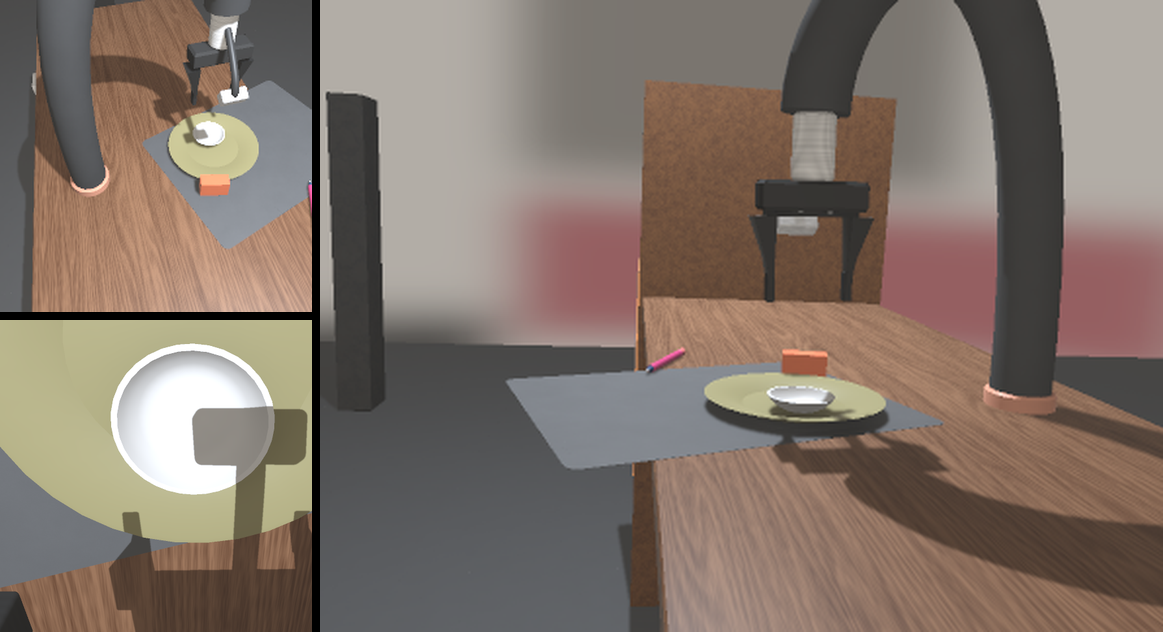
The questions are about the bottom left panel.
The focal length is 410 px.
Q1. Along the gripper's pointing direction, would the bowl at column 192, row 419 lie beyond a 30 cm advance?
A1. No.

